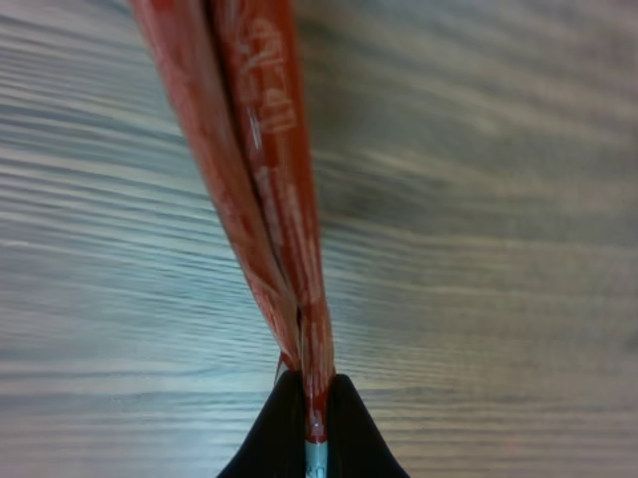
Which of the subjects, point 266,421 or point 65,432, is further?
point 65,432

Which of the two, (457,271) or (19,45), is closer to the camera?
(19,45)

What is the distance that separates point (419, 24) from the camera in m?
0.11

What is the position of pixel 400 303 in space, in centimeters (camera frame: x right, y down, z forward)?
(2.9, 2.3, 15.6)

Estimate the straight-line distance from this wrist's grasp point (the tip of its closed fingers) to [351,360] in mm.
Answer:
76

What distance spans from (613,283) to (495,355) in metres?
0.05

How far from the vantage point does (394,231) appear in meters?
0.14

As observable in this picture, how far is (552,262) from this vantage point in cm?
15.1

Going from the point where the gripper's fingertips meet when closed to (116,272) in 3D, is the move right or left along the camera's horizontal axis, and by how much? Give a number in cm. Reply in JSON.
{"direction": "left", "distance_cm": 6.7}

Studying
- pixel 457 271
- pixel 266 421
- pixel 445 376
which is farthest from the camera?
pixel 445 376

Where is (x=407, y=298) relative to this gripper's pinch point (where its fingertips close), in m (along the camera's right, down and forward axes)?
(0.031, -0.013, 0.060)

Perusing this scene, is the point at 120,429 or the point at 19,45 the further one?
the point at 120,429

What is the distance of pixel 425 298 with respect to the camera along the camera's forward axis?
0.509ft

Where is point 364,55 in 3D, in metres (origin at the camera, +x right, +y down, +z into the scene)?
(0.012, -0.048, 0.112)

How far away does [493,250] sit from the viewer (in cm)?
14.6

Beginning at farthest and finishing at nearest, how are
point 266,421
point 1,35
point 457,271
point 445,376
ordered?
point 445,376 → point 457,271 → point 1,35 → point 266,421

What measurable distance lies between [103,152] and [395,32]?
86mm

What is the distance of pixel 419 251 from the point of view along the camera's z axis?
145 millimetres

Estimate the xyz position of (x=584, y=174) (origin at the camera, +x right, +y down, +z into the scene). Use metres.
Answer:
(0.083, -0.020, 0.134)

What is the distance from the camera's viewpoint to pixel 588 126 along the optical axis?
0.413ft

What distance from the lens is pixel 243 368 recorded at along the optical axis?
0.17 m

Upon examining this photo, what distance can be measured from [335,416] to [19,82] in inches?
4.44

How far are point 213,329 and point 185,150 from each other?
0.222 feet

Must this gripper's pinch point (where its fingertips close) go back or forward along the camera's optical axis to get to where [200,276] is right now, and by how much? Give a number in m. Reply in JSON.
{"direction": "forward", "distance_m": 0.049}

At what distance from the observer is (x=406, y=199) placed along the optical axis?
0.441ft

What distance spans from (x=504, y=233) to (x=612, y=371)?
95mm
